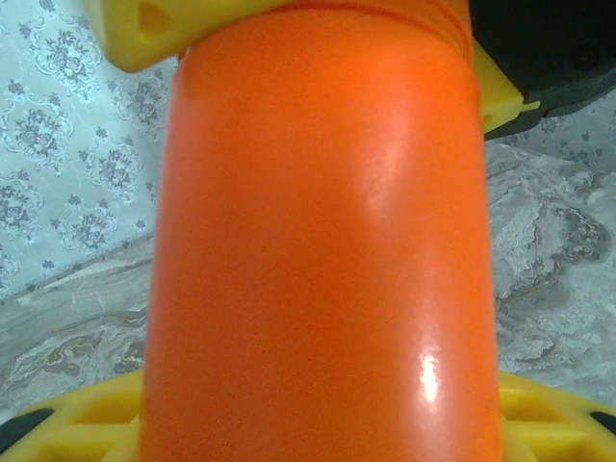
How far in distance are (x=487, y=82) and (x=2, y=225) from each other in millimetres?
501

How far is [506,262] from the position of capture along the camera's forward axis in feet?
1.332

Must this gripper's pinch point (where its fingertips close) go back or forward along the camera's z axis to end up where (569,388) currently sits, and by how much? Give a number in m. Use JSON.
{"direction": "forward", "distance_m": 0.194}

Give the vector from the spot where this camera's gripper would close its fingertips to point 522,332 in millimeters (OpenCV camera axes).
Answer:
(184, 54, 238)

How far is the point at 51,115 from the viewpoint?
1.319ft

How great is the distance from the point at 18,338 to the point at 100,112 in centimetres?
25.8

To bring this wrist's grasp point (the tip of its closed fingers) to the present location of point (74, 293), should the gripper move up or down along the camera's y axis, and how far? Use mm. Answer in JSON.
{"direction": "down", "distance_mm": 36}

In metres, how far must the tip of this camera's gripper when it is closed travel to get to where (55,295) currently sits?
0.453

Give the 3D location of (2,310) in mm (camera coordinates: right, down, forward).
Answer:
(-347, 88, 418)

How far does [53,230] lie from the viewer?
0.444m

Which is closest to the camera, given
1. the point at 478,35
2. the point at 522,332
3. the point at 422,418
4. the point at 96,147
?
the point at 422,418

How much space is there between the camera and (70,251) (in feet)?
1.529

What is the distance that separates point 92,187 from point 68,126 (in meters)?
0.074

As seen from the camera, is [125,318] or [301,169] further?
[125,318]

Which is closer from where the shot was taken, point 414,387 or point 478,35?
point 414,387

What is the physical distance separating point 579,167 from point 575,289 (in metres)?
0.280

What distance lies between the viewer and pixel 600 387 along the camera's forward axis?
11.22 inches

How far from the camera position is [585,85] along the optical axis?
0.078m

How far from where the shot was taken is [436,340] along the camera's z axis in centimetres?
4.7

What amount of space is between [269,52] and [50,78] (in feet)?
1.495

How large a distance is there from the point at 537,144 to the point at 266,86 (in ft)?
2.364

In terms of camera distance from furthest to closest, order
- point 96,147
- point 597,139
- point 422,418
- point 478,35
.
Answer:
point 597,139 → point 96,147 → point 478,35 → point 422,418

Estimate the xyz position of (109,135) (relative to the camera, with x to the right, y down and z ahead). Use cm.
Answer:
(-24.2, -11.5, 44.6)

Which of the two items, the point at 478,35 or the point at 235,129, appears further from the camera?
the point at 478,35

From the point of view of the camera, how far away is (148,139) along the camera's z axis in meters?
0.476

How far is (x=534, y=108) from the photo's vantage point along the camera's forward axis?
84 millimetres

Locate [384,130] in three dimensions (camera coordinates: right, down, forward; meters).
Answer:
(0.009, -0.013, 0.047)
